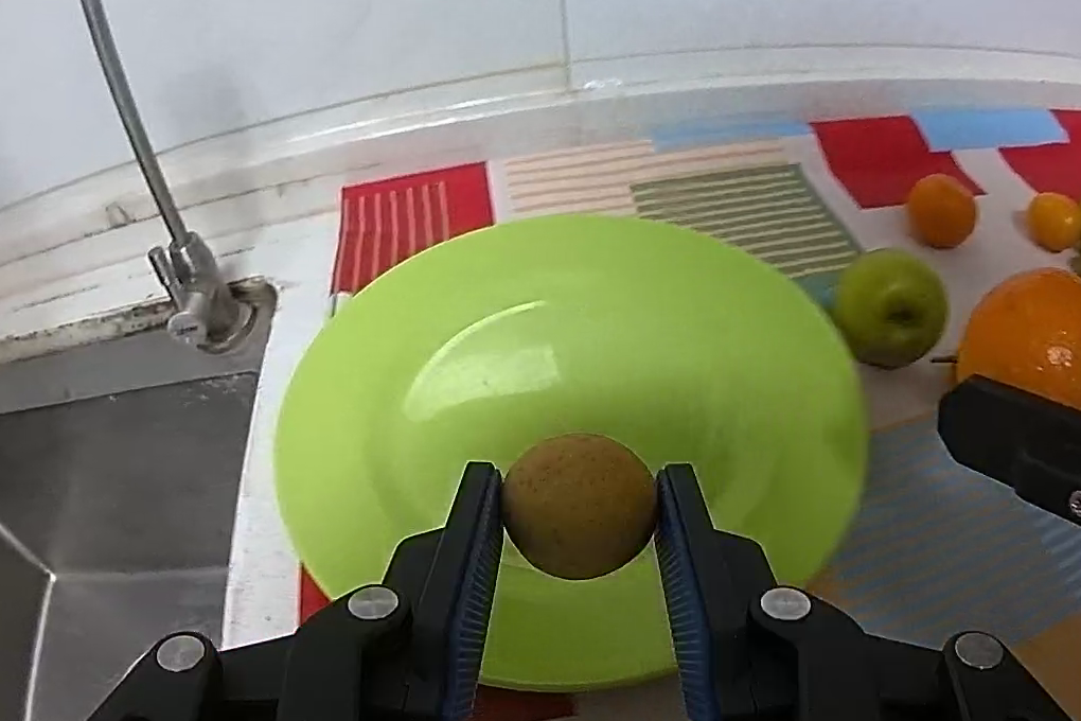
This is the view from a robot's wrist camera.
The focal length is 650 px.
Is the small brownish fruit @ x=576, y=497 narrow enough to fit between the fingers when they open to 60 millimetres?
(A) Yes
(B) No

(A) Yes

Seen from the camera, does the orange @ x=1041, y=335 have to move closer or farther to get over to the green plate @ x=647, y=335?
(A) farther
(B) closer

(A) farther

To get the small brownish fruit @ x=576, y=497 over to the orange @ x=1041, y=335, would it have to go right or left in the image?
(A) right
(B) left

(A) right

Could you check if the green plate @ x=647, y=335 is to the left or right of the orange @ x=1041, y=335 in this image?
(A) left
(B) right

(A) left

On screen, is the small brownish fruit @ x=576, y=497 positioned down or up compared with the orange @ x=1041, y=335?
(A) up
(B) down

(B) down

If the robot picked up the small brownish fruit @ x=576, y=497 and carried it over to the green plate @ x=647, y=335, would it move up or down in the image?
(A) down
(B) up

(B) up

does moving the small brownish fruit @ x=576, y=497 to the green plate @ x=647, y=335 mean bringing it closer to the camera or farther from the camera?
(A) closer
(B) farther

(B) farther

